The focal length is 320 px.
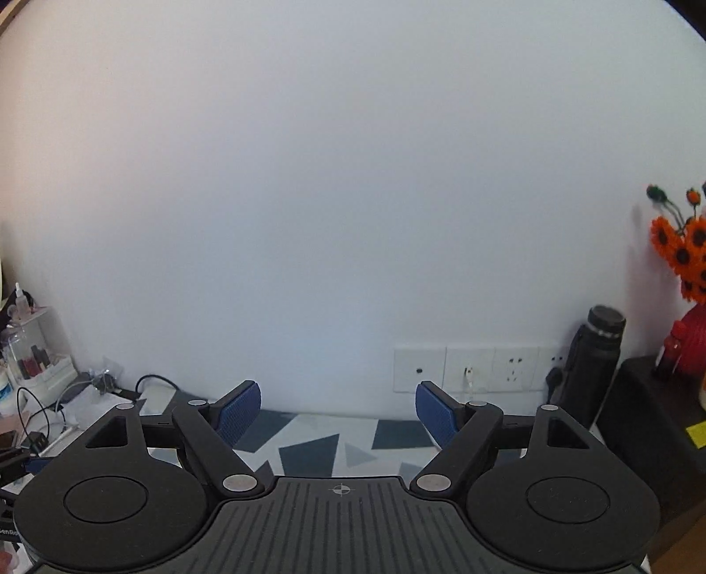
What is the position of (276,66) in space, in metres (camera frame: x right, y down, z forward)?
(-0.091, -0.364, 0.400)

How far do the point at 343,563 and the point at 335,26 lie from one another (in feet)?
1.813

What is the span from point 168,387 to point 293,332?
385 millimetres

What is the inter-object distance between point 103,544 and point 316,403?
62.4cm

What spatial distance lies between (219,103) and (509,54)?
1.509 ft

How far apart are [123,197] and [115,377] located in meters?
0.501

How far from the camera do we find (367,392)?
0.603 metres

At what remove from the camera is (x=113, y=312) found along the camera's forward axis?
0.664 metres

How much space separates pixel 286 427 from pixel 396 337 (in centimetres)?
27.3

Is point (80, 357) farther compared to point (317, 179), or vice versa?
point (80, 357)

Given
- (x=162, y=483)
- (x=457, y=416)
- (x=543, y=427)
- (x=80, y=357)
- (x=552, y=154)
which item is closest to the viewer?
(x=162, y=483)

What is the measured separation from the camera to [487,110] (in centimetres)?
37.9

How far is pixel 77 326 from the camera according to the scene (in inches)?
28.60

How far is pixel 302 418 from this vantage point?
2.067 feet

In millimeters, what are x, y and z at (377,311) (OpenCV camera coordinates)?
(66, 7, 540)

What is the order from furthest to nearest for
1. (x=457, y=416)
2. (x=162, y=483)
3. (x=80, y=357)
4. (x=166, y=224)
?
(x=80, y=357) > (x=166, y=224) > (x=457, y=416) > (x=162, y=483)

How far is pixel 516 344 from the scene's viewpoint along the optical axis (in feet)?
1.678

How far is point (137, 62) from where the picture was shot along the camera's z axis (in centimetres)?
41.6

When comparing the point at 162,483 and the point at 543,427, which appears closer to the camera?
the point at 162,483

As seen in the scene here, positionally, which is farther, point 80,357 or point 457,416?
point 80,357

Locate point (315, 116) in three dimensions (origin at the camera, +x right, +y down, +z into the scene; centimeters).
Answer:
(-3.2, -28.2, 43.3)

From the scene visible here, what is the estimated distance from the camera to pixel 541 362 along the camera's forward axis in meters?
0.508

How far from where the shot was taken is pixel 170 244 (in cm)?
56.6
